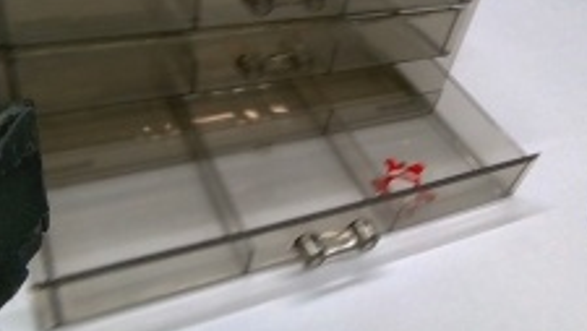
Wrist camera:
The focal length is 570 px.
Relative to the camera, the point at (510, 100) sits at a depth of 0.360 m.
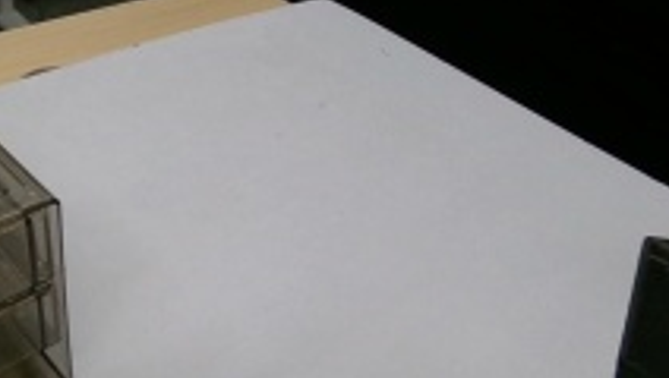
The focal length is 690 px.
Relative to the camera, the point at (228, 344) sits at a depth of 0.291 m.
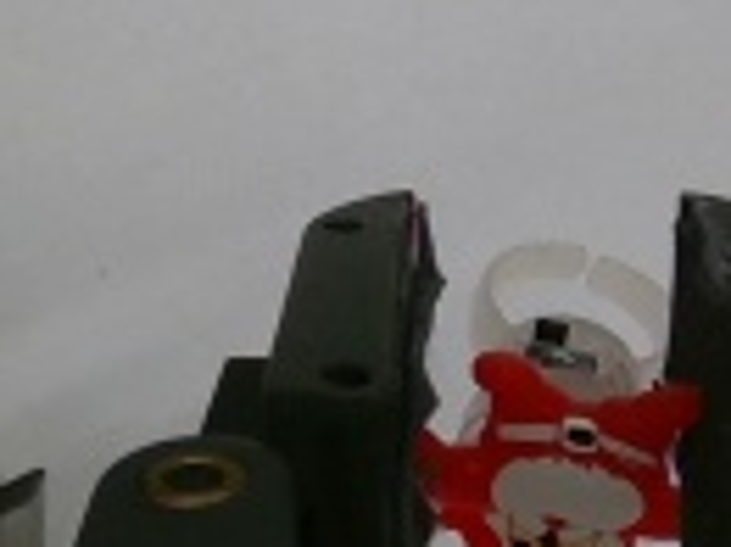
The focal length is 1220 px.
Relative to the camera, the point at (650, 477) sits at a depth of 0.093 m.
